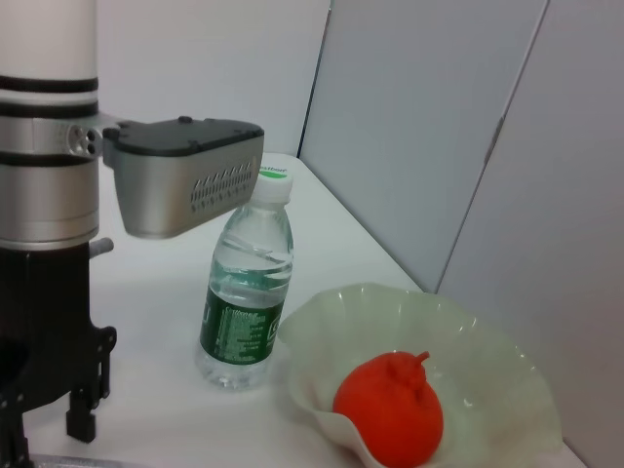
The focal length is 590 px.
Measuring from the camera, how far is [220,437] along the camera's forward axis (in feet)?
1.39

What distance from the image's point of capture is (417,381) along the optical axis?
425 millimetres

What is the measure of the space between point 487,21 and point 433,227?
0.716 feet

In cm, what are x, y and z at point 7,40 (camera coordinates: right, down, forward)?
(-13.1, -8.2, 25.1)

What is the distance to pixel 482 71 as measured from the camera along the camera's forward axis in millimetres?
590

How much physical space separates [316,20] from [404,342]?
0.53 metres

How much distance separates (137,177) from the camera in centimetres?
27.0

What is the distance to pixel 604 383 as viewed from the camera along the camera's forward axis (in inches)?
18.53

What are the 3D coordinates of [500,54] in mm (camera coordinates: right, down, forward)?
(173, -173, 567)

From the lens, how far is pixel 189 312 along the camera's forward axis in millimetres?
541

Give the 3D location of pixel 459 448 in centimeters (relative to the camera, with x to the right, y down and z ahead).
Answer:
(11.0, 16.6, 46.5)

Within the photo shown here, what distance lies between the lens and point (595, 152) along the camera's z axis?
47.6cm

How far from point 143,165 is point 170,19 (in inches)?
23.47

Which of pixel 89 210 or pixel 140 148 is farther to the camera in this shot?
pixel 89 210

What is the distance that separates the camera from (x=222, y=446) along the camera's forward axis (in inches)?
16.44

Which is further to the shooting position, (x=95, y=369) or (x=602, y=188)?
(x=602, y=188)

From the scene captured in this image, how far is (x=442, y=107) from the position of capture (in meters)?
0.65

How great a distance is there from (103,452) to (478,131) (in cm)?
44.0

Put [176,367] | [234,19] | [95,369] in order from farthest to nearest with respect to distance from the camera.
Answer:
[234,19] > [176,367] > [95,369]

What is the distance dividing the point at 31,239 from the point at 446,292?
17.99 inches

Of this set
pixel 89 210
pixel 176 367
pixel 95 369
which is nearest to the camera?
pixel 89 210

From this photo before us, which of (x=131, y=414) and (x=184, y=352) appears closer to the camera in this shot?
(x=131, y=414)

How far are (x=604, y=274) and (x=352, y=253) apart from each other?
1.009 ft
